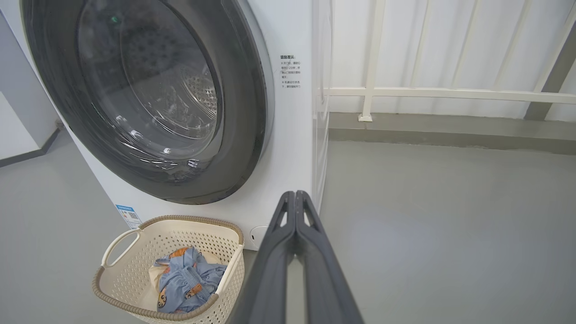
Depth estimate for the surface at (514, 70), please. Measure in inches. 35.6 inches
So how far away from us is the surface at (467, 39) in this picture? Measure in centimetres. 87.8 centimetres
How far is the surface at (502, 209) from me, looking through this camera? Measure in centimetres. 68.0 centimetres
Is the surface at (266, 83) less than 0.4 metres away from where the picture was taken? Yes
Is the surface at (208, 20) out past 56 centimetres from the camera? No
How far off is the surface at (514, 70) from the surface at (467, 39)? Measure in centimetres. 25.9 centimetres
